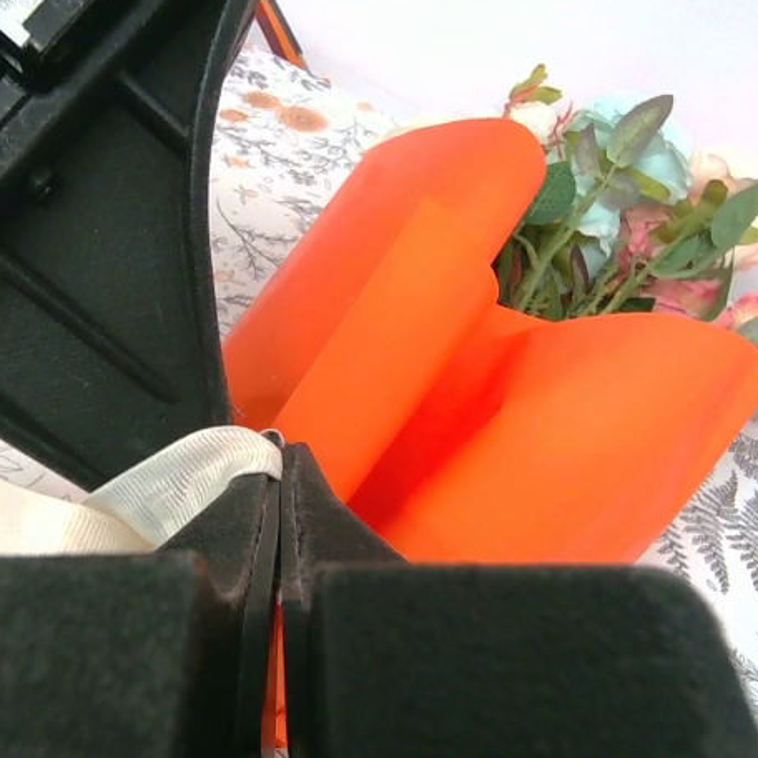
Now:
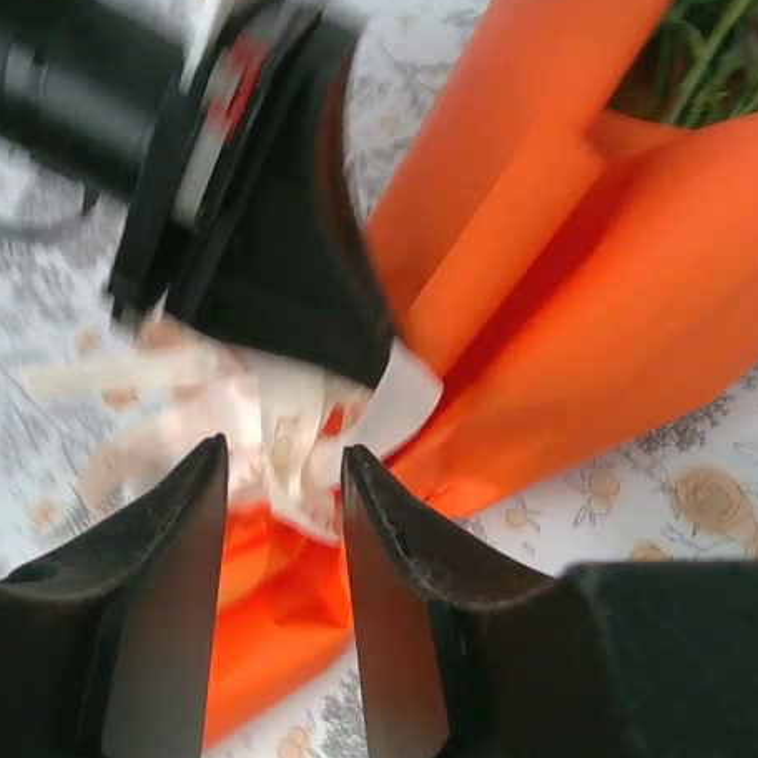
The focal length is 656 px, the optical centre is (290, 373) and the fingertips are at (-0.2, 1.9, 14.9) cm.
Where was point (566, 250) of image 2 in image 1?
[443, 419]
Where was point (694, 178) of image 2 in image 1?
[578, 357]
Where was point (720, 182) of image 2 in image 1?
[606, 362]
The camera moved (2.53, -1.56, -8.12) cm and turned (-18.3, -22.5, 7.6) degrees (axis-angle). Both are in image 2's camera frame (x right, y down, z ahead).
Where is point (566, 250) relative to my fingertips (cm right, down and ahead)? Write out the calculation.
In image 1: (443, 419)
Lens distortion: small
With the camera's turn undone = (443, 419) rotated by (18.3, 22.5, -7.6) degrees = (765, 144)
Disparity in x = 765 − 566 = 199 px
Pixels from centre = 765 − 290 = 475 px
Depth = (focal length × move right − pixels from centre × move ahead) / disparity = (656 × 2.53 − 475 × (-8.12)) / 199 = (1659.68 − (-3857)) / 199 = 5516.68 / 199 = 27.7 cm
Right of the camera = (x − centre x) × depth / focal length = (566 − 290) × 27.7 / 656 = 11.7 cm
Down from the camera = (y − centre y) × depth / focal length = (250 − 373) × 27.7 / 656 = -5.2 cm
From the fingertips = (right, down, depth) − fingertips = (11.7, -5.2, 27.7) − (-0.2, 1.9, 14.9) = (11.9, -7.1, 12.8) cm
Would the fingertips close on that exact spot? no
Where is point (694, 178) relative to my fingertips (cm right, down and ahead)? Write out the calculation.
In image 1: (578, 357)
Lens distortion: small
With the camera's turn undone = (578, 357) rotated by (18.3, 22.5, -7.6) degrees = (1000, 12)
Disparity in x = 1000 − 694 = 306 px
Pixels from centre = 1000 − 290 = 710 px
Depth = (focal length × move right − pixels from centre × move ahead) / disparity = (656 × 2.53 − 710 × (-8.12)) / 306 = (1659.68 − (-5765.2)) / 306 = 7424.88 / 306 = 24.3 cm
Right of the camera ≈ 15.1 cm
Down from the camera ≈ -7.3 cm
From the fingertips = (right, down, depth) − fingertips = (15.1, -7.3, 24.3) − (-0.2, 1.9, 14.9) = (15.3, -9.2, 9.4) cm
Would the fingertips close on that exact spot? no
